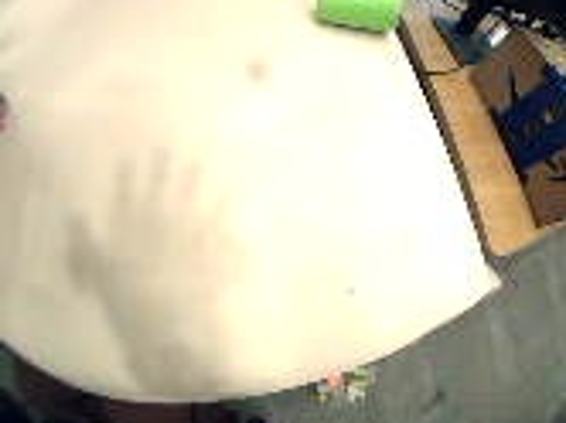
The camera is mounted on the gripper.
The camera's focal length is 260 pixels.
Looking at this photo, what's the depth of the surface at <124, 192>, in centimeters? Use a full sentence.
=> From where the picture was taken, the surface at <124, 192> is about 24.9 centimeters away.
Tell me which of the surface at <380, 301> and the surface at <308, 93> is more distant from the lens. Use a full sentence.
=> Out of the surface at <380, 301> and the surface at <308, 93>, the one further from the camera is the surface at <308, 93>.
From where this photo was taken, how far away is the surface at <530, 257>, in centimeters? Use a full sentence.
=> The picture puts the surface at <530, 257> at a depth of 110.2 centimeters.
